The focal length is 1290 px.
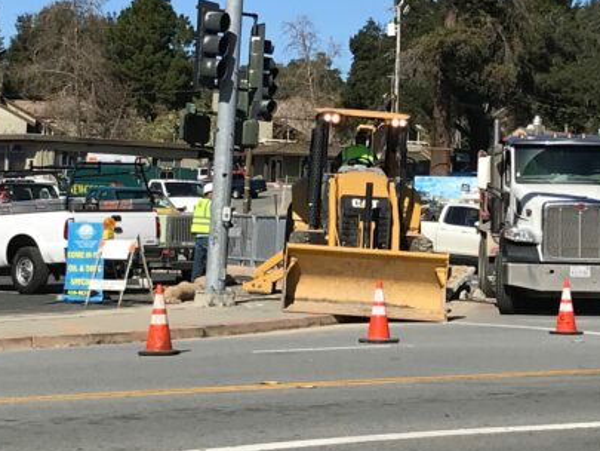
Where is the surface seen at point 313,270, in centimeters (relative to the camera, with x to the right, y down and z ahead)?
(21, 69, 1990)

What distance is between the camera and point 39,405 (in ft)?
35.8

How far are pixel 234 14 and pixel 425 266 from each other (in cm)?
486

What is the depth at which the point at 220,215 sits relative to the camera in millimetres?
20131

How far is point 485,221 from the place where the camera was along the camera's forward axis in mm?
22418

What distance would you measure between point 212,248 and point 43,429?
10.7 m

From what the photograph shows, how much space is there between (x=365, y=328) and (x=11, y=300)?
7.31 metres

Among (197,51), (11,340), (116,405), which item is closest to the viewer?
(116,405)

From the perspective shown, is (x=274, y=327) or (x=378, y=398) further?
(x=274, y=327)

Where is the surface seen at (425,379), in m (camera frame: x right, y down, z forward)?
(1.23, 1.50, 12.65)

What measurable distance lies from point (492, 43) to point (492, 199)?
42.0 meters

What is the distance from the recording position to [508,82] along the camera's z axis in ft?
203

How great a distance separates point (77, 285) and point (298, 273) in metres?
4.04

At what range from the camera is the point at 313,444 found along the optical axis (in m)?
9.23

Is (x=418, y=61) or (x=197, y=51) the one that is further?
(x=418, y=61)

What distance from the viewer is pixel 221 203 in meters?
20.1

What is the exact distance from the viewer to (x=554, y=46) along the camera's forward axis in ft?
247

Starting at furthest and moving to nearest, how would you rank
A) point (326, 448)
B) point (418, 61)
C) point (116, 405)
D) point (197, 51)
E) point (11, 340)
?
point (418, 61)
point (197, 51)
point (11, 340)
point (116, 405)
point (326, 448)

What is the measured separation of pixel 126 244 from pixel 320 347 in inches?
277

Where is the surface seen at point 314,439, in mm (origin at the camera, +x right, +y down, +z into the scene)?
(110, 1537, 9397)

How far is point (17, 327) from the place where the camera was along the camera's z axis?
672 inches

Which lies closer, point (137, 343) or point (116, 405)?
point (116, 405)

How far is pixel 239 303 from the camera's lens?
20.9 meters
